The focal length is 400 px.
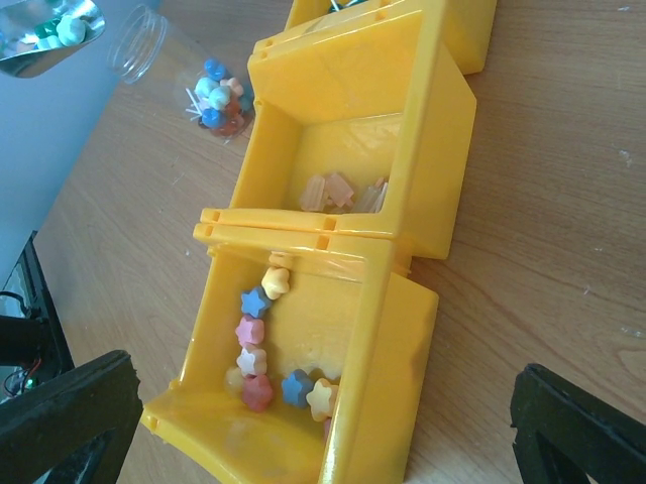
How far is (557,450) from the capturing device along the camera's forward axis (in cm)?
7.8

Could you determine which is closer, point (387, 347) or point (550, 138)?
point (387, 347)

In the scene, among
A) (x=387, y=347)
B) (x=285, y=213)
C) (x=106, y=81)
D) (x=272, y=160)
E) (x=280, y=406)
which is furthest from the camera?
(x=106, y=81)

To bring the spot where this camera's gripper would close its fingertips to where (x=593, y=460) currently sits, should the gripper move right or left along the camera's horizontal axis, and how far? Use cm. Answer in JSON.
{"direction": "right", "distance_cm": 4.4}

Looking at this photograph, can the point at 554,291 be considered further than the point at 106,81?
No

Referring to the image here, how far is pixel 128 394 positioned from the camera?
3.57 inches

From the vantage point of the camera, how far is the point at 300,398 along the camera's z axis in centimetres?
23.7

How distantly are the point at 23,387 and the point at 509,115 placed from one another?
23.66 inches

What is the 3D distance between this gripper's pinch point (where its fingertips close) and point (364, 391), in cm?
6.3

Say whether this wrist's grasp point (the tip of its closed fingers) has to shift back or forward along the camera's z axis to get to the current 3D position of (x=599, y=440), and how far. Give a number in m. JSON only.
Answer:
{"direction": "back", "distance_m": 0.031}

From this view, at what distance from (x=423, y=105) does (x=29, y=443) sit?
0.549ft

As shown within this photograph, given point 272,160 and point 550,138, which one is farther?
point 272,160

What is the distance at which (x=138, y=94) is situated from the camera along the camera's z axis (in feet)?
1.995

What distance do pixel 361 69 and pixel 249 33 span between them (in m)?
0.269

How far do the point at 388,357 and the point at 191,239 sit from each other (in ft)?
0.899

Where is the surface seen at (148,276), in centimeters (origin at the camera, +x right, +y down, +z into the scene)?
(-18.7, 3.8, 42.1)

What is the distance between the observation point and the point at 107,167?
596 millimetres

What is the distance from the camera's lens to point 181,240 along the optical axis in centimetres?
40.3

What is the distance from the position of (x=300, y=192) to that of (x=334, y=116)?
0.063 m

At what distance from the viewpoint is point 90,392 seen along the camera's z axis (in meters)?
0.077

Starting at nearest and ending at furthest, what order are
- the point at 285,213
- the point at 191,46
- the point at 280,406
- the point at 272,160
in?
1. the point at 285,213
2. the point at 280,406
3. the point at 272,160
4. the point at 191,46

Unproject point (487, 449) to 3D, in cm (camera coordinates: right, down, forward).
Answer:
(7.7, 9.8, 18.4)

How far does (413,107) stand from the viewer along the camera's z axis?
0.565 feet

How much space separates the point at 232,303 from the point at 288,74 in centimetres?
16.5

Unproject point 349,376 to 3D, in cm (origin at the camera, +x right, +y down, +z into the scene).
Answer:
(1.0, 5.2, 15.2)

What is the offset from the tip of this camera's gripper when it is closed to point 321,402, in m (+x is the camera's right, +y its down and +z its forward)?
(-0.002, 0.059, 0.132)

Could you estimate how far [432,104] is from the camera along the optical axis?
18.7cm
